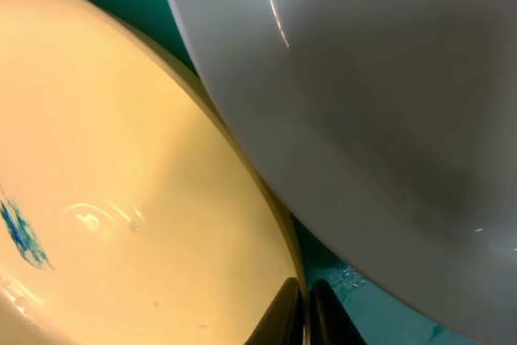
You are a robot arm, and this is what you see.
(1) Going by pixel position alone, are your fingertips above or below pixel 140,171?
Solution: The fingertips appear below pixel 140,171 in the picture.
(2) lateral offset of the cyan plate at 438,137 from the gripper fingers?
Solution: From here, 3.4 cm right.
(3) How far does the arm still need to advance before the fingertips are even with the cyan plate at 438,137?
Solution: About 0.8 cm.
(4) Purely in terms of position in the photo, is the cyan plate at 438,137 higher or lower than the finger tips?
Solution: The cyan plate at 438,137 is higher in the photo.
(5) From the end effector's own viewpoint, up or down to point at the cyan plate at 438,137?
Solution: Camera frame says up.
